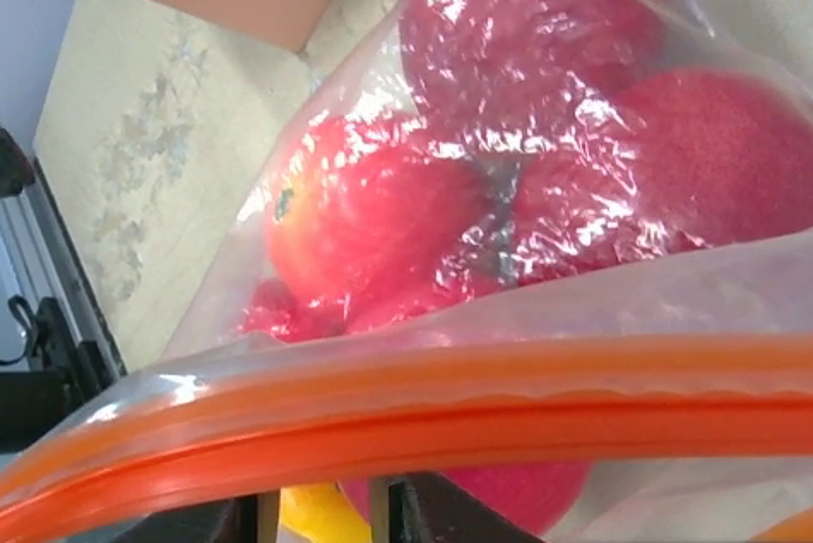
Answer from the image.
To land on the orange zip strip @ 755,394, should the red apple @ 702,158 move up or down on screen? down
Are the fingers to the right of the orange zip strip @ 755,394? no
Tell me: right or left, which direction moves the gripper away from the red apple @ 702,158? left
